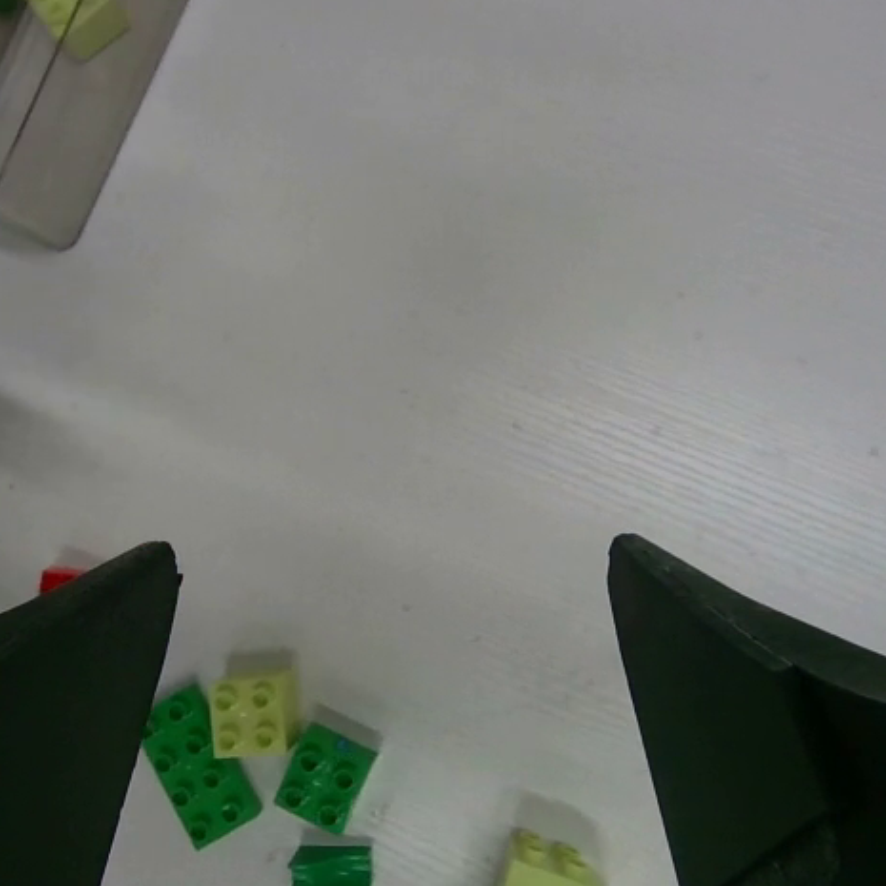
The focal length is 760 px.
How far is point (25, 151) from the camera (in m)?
0.318
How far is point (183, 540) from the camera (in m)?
0.341
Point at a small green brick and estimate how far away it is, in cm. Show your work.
Pixel: (212, 795)
Edge pixels: (162, 702), (231, 831)
Span in the image = √((231 - 162)² + (831 - 702)²) = 146 px
True span ≈ 6.2 cm
Depth = focal length × true span / span in the image = 760 × 6.2 / 146 = 32.3 cm
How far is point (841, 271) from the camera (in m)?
0.313
